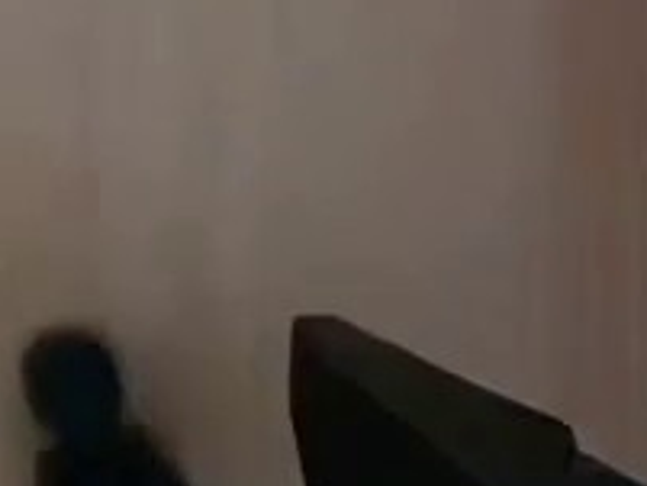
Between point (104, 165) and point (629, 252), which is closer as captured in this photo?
point (104, 165)

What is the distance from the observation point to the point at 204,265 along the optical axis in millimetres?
131

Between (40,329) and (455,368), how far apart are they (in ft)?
0.174

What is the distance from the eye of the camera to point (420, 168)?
0.140 meters

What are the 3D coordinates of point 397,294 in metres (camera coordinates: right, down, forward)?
(0.008, 0.006, 0.139)

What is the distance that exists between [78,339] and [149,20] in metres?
0.041

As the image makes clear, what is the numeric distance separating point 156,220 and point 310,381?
0.105 ft

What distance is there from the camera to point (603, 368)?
0.148 metres

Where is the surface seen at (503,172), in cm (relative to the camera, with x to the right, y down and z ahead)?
(2.2, -0.9, 14.3)

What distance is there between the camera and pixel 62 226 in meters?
0.125

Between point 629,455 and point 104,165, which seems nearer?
point 104,165

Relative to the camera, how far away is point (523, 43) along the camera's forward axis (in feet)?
0.472

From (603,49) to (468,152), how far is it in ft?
0.076

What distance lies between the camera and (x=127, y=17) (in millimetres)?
127

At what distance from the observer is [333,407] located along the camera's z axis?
0.333ft

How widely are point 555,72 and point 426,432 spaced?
0.245 ft

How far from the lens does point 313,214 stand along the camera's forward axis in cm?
13.5

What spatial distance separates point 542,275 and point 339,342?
4.8cm

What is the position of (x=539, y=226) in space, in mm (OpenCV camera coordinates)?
(26, -2, 145)

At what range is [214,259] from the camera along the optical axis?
131 millimetres
